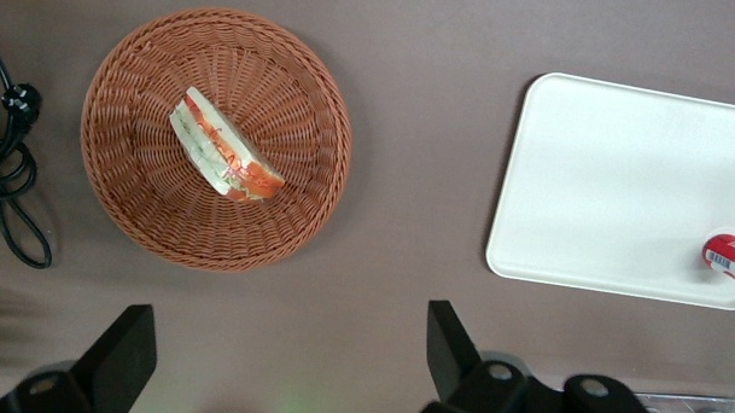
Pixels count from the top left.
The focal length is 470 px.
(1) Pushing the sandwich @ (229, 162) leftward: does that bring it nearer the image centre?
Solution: no
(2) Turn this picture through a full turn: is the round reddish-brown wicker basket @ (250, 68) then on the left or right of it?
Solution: left
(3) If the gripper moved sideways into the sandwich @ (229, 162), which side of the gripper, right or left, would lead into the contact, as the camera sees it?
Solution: left
